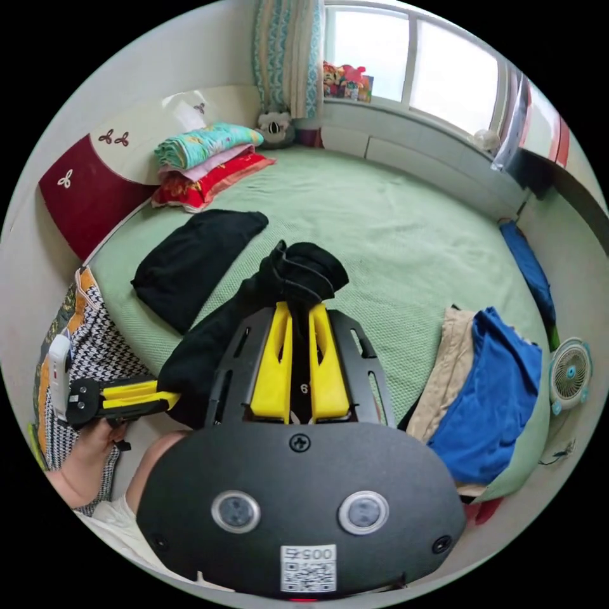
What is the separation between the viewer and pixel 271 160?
92.0 centimetres

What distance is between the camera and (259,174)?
0.81m

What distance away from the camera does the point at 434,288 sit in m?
0.43

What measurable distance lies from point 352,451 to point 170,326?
0.49m

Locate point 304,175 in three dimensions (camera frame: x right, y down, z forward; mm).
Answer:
(-12, -712, 799)

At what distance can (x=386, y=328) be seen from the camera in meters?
0.38

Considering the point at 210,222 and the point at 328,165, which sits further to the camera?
the point at 328,165

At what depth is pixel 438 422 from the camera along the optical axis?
0.21m

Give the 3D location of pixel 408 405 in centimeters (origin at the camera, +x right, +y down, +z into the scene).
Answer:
(20.6, 19.7, 29.1)

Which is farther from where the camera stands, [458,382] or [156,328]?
[156,328]

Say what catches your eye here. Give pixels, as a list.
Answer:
- window [412, 70]
- headboard [89, 190]
- small plush toy [274, 129]
- houndstooth cloth [108, 361]
- small fan [569, 376]

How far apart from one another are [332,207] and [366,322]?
47.9 cm

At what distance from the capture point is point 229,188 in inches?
28.83

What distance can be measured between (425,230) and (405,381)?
2.035ft

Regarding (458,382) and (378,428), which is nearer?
(378,428)

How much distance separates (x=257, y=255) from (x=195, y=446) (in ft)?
1.58

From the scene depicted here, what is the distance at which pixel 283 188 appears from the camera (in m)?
0.71

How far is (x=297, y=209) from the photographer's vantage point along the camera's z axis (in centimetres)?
60.2
